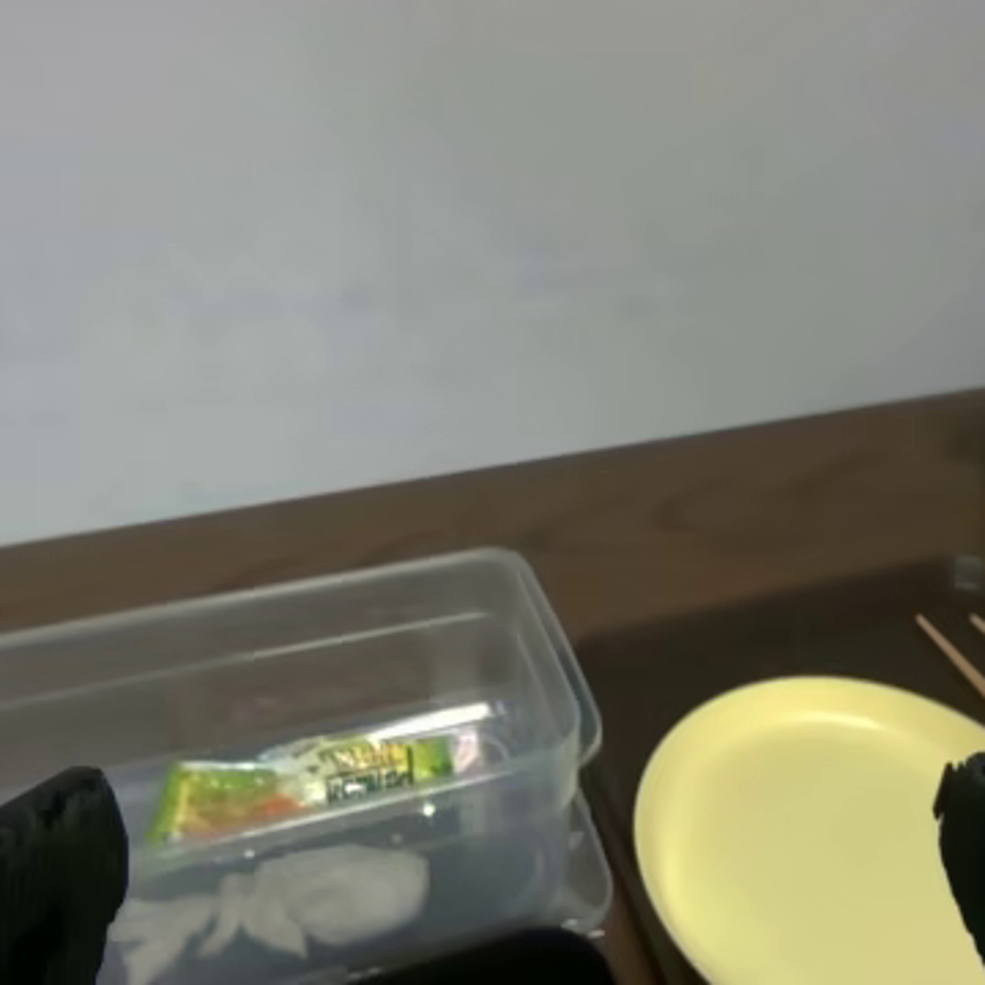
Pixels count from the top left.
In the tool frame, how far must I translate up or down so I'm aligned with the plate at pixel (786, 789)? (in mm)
It's 227 mm down.

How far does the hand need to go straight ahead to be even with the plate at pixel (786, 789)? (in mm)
The plate at pixel (786, 789): 233 mm.

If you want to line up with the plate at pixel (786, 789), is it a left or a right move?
Confirmed: right.

